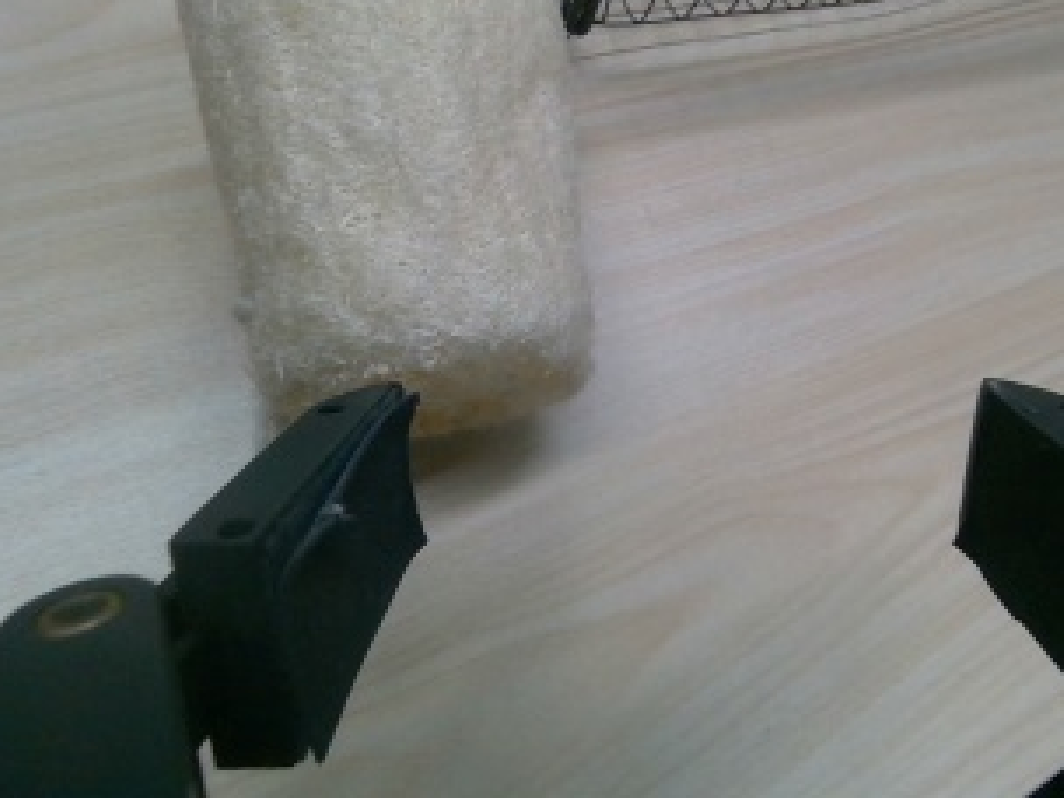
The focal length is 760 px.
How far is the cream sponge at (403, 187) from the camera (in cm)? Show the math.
True span ≈ 5.3 cm
Edges: (226, 203), (572, 173)
Apparent span = √((572 - 226)² + (203 - 173)²) = 347 px
Depth = focal length × true span / apparent span = 760 × 5.3 / 347 = 11.6 cm
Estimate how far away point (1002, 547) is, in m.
0.089
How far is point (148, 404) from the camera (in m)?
0.144
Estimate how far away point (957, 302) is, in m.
0.211
